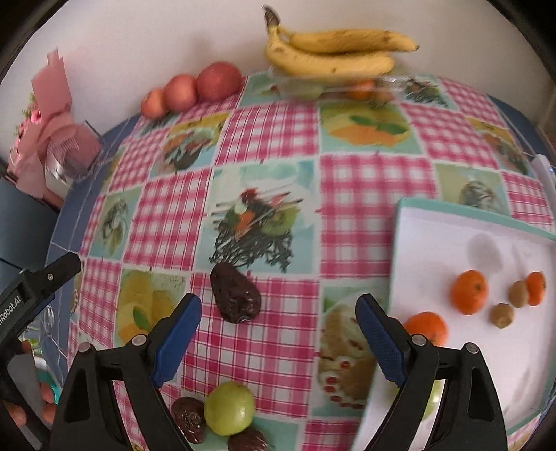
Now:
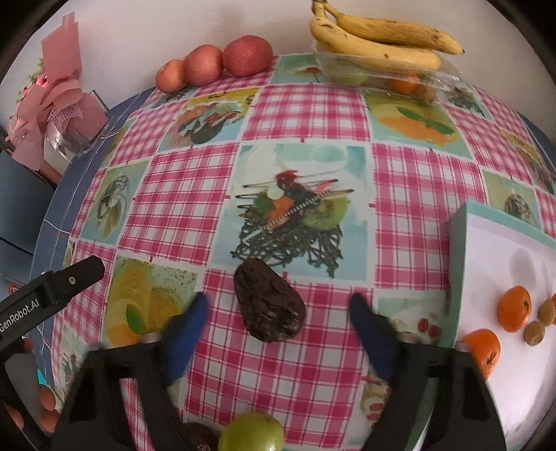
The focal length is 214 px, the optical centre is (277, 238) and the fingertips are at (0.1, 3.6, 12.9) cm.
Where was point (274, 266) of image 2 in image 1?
[240, 267]
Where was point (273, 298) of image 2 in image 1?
[234, 289]
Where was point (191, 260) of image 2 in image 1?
[180, 267]
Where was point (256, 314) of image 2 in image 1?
[223, 302]
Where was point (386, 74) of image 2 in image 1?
[338, 86]
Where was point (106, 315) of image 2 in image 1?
[116, 318]
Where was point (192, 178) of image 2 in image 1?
[178, 200]
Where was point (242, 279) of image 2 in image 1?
[215, 277]
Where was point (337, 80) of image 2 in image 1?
[295, 97]
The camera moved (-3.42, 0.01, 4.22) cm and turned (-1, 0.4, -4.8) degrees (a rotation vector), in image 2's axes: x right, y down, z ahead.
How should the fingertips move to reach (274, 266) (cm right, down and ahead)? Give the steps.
In image 1: (240, 267)
Lens distortion: small
Without the rotation = (240, 267) rotated by (1, -0.4, 4.8) degrees = (236, 260)
Parallax in x = 236 - 274 = -38 px
Pixels from centre = 236 - 277 = -41 px
Depth = (focal length * move right - pixels from centre * move ahead) / parallax = (214 * (-3.42) - (-41) * 4.22) / (-38) = (-731.88 - (-173.02)) / (-38) = -558.86 / (-38) = 14.7 cm
Right of the camera = (x - centre x) * depth / focal length = (274 - 277) * 14.7 / 214 = -0.2 cm
Down from the camera = (y - centre y) * depth / focal length = (266 - 238) * 14.7 / 214 = 1.9 cm
From the fingertips = (right, down, depth) - fingertips = (-0.2, 1.9, 14.7) - (0.1, 3.6, 12.9) = (-0.3, -1.7, 1.8) cm
Between the fingers? no
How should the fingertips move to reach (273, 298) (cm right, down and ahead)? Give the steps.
In image 1: (234, 289)
Lens distortion: small
Without the rotation = (234, 289) rotated by (1, -0.4, 4.8) degrees = (229, 281)
Parallax in x = 229 - 273 = -44 px
Pixels from centre = 229 - 277 = -48 px
Depth = (focal length * move right - pixels from centre * move ahead) / parallax = (214 * (-3.42) - (-48) * 4.22) / (-44) = (-731.88 - (-202.56)) / (-44) = -529.32 / (-44) = 12.0 cm
Right of the camera = (x - centre x) * depth / focal length = (273 - 277) * 12.0 / 214 = -0.2 cm
Down from the camera = (y - centre y) * depth / focal length = (298 - 238) * 12.0 / 214 = 3.4 cm
From the fingertips = (right, down, depth) - fingertips = (-0.2, 3.4, 12.0) - (0.1, 3.6, 12.9) = (-0.3, -0.2, -0.9) cm
Between the fingers? yes
